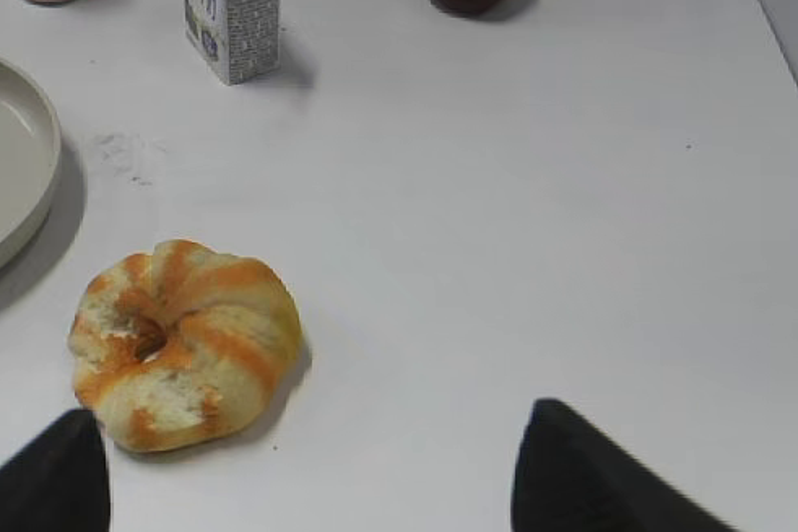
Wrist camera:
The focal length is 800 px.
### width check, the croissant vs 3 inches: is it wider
yes

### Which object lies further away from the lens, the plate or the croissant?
plate

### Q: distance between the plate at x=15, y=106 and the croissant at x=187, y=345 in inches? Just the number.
8.9

